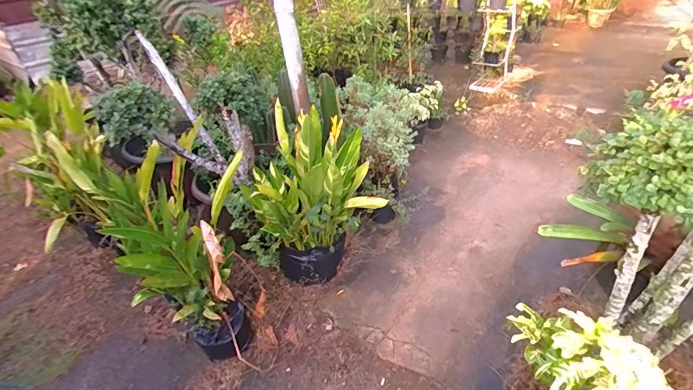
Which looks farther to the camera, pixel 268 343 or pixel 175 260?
pixel 268 343

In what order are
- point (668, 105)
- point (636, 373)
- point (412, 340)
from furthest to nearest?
1. point (668, 105)
2. point (412, 340)
3. point (636, 373)

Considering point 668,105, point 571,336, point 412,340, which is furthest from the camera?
point 668,105

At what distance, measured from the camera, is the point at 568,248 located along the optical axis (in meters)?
1.892

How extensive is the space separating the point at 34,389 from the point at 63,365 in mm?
133

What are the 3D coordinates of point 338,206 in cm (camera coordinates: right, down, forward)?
(-3.7, 5.2, 161.9)

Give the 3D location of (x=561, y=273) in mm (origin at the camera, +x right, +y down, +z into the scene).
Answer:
(1100, 402, 1853)

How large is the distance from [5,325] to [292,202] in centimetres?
174.2

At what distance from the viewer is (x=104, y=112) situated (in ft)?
4.525

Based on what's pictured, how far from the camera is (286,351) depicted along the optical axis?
174.6 centimetres

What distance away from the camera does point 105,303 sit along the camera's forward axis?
2.107 meters

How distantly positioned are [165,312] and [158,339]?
0.244m

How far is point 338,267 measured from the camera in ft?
6.719

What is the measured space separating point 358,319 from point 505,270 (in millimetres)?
822

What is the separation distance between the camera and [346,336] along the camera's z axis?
1714mm

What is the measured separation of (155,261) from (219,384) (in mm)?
665

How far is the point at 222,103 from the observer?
158.1cm

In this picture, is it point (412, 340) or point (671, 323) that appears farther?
point (412, 340)

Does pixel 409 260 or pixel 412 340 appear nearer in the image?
pixel 412 340

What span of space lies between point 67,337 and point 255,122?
1530 millimetres

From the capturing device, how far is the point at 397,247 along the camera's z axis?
217.5 cm

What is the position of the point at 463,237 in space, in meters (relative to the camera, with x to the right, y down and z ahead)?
(0.685, 0.252, 2.126)

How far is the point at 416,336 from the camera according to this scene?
167.2cm
